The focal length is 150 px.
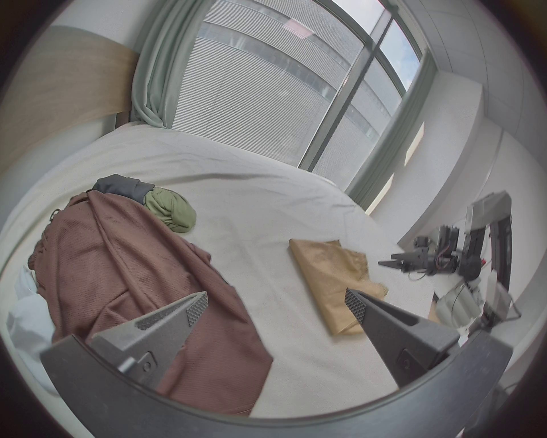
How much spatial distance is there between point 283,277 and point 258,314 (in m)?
0.10

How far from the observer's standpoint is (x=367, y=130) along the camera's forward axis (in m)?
1.36

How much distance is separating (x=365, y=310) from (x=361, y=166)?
201.8 centimetres

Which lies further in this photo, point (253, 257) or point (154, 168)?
point (154, 168)

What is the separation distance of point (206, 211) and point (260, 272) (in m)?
0.21

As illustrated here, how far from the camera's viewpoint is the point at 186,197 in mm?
365

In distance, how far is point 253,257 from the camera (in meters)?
0.32

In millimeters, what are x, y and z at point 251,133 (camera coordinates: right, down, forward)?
(-181, -729, 1146)

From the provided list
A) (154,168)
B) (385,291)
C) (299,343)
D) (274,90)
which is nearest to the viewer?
(299,343)

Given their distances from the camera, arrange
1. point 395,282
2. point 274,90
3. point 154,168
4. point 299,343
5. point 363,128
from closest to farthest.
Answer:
point 299,343
point 154,168
point 395,282
point 274,90
point 363,128

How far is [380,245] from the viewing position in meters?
0.71

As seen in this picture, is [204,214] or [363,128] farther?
[363,128]

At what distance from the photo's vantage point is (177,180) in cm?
39.5

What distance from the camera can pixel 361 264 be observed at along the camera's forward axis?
388mm

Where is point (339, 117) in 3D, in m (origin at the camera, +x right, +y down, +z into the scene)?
(0.633, -0.968, 1.168)

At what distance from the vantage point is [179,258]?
0.21 metres

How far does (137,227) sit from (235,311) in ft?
0.71

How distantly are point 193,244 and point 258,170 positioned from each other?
0.61 metres

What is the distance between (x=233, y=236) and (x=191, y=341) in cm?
23.0

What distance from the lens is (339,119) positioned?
118.3 centimetres

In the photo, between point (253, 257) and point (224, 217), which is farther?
point (224, 217)

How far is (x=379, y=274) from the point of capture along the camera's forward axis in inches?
18.32

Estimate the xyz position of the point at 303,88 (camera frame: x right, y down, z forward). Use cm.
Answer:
(26.2, -113.9, 100.9)
